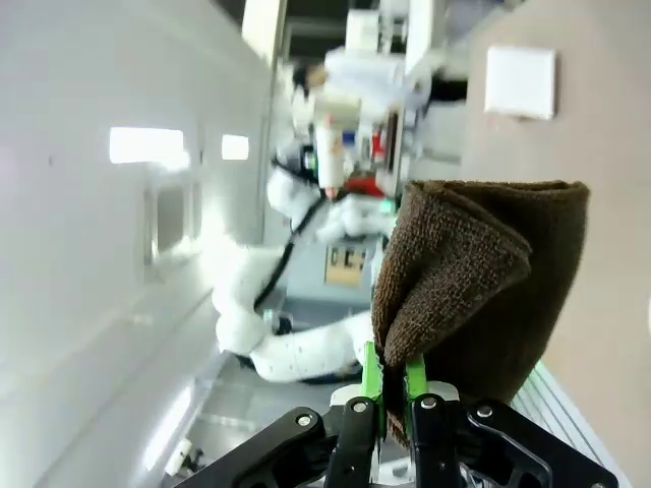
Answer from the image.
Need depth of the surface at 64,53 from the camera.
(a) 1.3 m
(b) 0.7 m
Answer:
(a) 1.3 m
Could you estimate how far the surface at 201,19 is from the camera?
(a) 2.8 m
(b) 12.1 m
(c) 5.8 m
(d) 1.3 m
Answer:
(a) 2.8 m
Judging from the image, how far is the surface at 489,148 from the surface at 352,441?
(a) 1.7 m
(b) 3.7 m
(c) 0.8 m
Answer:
(c) 0.8 m
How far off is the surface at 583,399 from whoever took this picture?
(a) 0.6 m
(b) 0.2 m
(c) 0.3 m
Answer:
(c) 0.3 m
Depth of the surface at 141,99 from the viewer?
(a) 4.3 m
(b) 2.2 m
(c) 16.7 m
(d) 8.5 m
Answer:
(b) 2.2 m
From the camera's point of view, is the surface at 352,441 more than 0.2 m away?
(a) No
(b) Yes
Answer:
(a) No
